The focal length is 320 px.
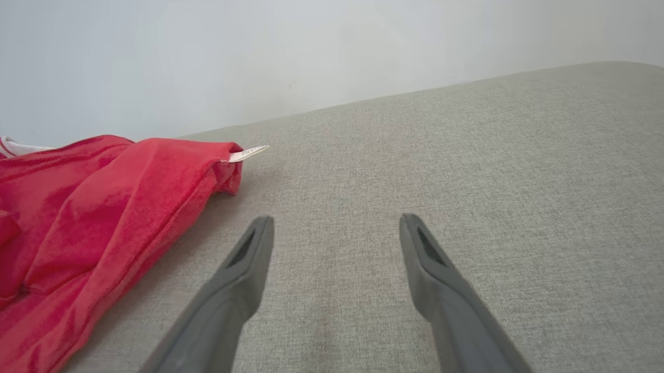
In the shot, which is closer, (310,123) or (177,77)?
(310,123)

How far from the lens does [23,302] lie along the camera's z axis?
20.7cm

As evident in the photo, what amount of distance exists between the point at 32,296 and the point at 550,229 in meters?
0.340

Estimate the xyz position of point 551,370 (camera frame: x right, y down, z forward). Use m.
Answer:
(0.091, 0.076, 0.114)

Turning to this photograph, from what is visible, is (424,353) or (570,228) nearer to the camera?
(424,353)

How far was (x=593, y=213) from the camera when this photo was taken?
6.60 inches

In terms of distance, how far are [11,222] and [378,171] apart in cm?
27.3

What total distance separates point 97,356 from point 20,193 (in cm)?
15.0

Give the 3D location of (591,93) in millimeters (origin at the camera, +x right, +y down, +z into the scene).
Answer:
(250, -91, 289)

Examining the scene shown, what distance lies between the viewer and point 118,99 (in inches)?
25.16

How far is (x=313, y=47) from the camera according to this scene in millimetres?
560

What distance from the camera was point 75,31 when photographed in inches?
22.81

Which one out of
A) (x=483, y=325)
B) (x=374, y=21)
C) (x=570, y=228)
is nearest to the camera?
(x=483, y=325)

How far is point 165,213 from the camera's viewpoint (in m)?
0.207

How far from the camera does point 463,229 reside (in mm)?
181

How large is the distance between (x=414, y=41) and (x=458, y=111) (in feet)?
0.928

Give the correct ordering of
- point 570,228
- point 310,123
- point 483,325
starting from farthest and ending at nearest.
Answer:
point 310,123 > point 570,228 > point 483,325

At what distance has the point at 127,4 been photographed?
55.1cm

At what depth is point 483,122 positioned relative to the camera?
27.9 cm

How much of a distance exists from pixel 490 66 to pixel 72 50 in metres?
0.756

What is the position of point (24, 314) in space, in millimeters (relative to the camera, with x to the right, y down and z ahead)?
(-205, 84, 198)

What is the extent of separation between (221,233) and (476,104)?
0.272m

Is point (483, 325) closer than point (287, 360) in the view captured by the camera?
Yes
